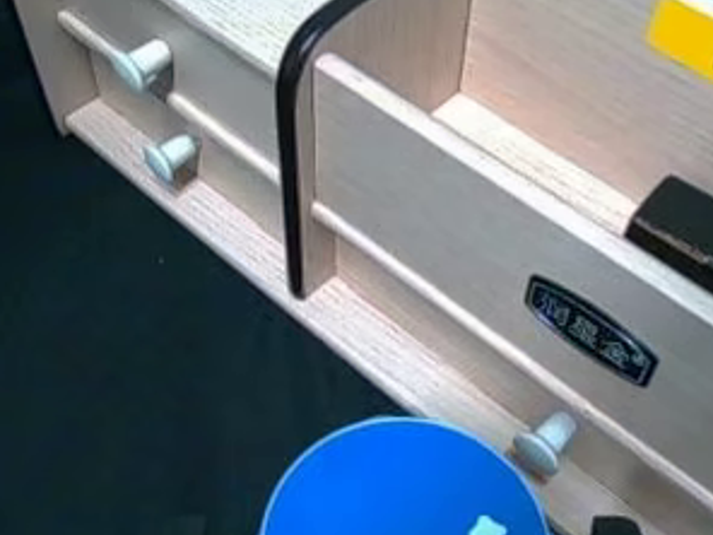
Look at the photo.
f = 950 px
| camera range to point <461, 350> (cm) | 24.1 |
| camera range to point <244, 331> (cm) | 26.5 |
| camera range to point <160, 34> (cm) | 24.6 |
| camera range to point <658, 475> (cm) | 20.9 |
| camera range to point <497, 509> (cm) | 17.8 |
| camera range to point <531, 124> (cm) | 24.9 |
